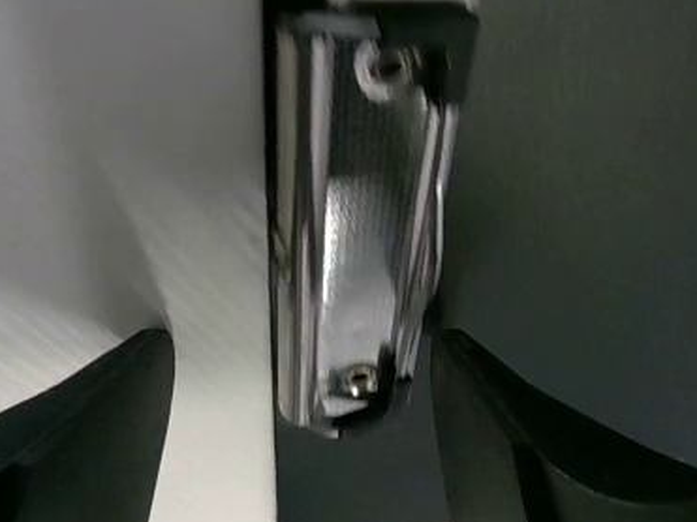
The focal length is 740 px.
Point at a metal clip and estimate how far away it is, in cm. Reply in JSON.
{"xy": [374, 66], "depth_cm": 11.1}
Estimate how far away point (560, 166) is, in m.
0.134
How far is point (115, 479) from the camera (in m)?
0.110
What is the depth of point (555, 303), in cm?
15.6
